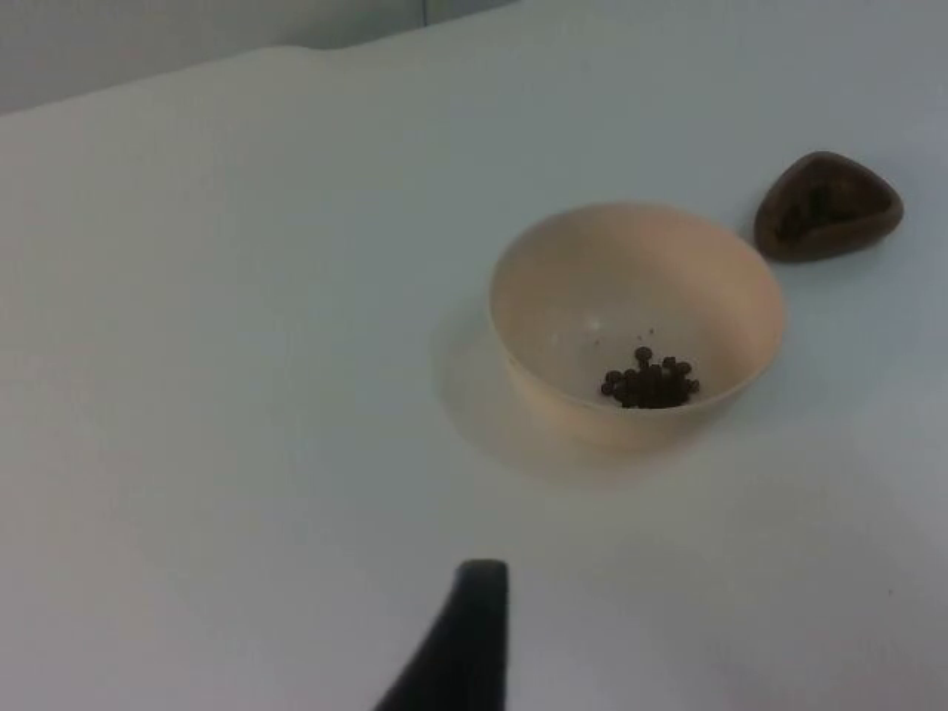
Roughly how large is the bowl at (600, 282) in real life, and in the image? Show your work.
Actual size ≈ 14.7 cm
Edge pixels: (508, 365), (770, 272)
Apparent size = √((770 - 508)² + (365 - 272)²) = 278 px
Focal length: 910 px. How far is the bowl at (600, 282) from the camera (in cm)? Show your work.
Depth = focal length × actual size / apparent size = 910 × 14.7 / 278 = 48.1 cm
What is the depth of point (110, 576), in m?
0.433
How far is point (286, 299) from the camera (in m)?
0.550
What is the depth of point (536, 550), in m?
0.441
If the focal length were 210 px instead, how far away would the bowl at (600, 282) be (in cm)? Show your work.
Depth = focal length × actual size / apparent size = 210 × 14.7 / 278 = 11.1 cm
